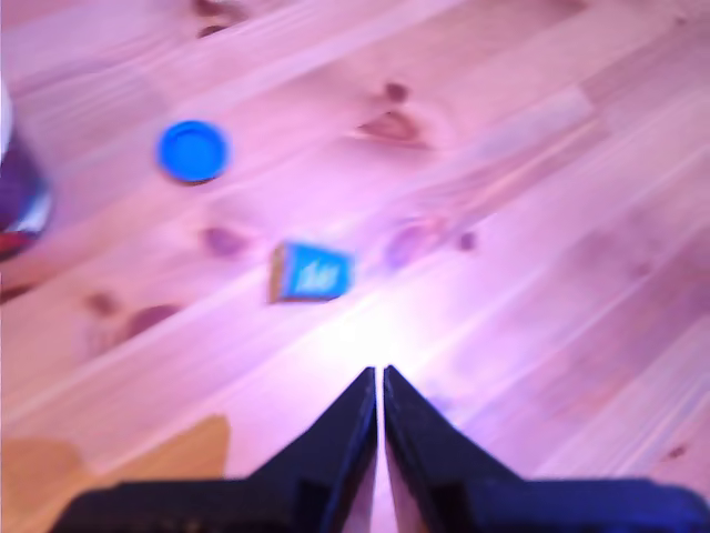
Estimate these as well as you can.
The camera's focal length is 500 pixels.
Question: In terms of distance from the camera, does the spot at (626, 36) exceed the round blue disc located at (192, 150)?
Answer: Yes.

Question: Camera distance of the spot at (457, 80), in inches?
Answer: 13.7 in.

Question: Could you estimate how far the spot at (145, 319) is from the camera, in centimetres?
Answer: 26.0 cm.

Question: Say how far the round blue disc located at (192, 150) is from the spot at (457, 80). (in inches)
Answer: 7.3 in.

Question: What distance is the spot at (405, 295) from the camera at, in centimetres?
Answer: 30.0 cm.

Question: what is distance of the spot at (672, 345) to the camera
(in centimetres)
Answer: 33.8 cm.

